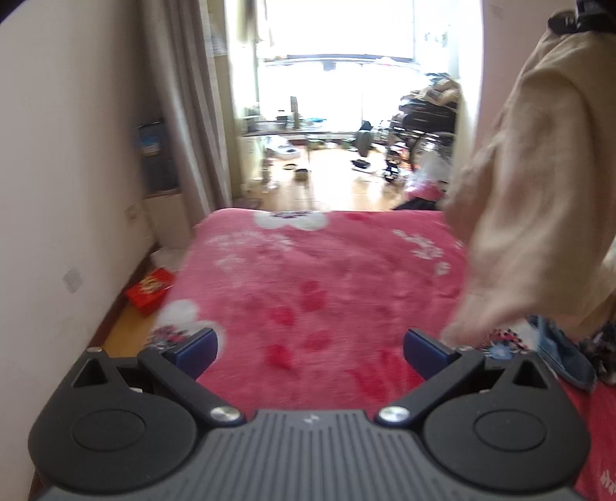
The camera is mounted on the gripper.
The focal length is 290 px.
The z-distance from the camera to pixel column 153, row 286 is 1.22 m.
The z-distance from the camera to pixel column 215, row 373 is 0.40 m.
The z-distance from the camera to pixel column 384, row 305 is 0.51 m.
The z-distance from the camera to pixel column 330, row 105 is 2.79 m.
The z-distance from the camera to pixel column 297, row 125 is 1.88 m.
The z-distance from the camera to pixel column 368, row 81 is 2.59 m.
